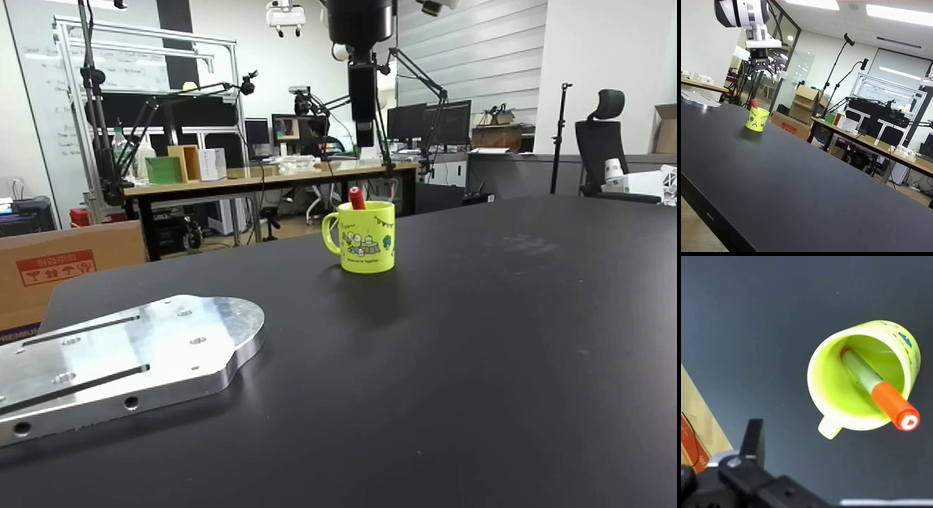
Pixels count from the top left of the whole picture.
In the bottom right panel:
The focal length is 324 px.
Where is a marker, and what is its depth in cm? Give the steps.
Pixel: (881, 390)
Endpoints: (871, 397), (887, 382)
Span in the image = √((887 − 871)² + (397 − 382)²) = 22 px
Real span ≈ 1.8 cm
Distance = focal length × real span / span in the image = 324 × 1.8 / 22 = 26.5 cm
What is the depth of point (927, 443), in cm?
35.2
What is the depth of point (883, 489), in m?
0.393
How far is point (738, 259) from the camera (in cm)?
38.4
